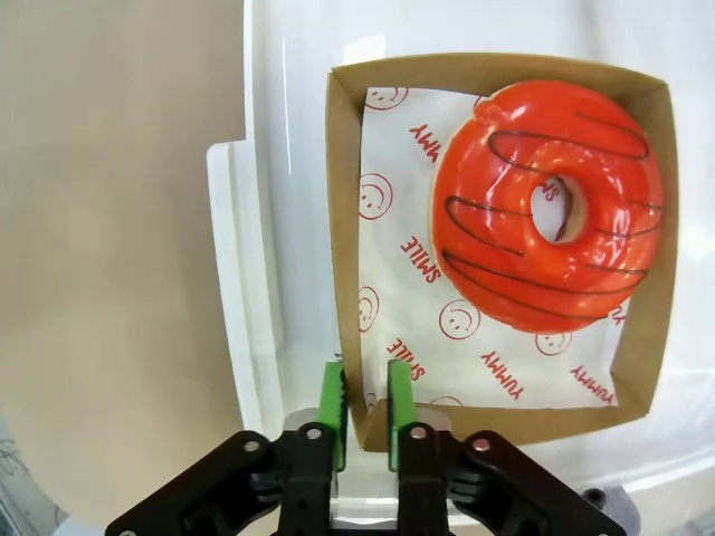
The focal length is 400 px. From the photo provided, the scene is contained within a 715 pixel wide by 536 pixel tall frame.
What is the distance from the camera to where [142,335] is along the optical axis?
19.3cm

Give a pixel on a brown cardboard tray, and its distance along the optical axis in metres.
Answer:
[344,223], 0.146 metres

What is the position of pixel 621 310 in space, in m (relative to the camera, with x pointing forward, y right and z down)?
(0.160, 0.123, 0.015)

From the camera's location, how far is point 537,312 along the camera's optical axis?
0.13 metres

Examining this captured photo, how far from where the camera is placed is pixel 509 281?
12.9 cm

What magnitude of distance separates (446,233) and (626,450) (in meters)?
0.17

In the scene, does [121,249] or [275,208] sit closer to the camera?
[275,208]

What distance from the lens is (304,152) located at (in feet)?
0.51

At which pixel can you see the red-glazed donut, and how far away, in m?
(547, 207), 0.155 m

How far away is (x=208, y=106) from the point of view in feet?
0.54

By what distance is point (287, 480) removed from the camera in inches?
3.57

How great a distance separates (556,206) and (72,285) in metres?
0.25

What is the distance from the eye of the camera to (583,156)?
0.12 metres

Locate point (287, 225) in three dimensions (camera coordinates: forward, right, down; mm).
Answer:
(160, -29, -21)

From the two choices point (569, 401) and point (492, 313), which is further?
point (569, 401)

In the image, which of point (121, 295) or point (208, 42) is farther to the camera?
point (121, 295)

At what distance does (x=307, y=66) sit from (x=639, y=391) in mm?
201

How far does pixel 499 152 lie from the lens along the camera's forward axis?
12.1 centimetres
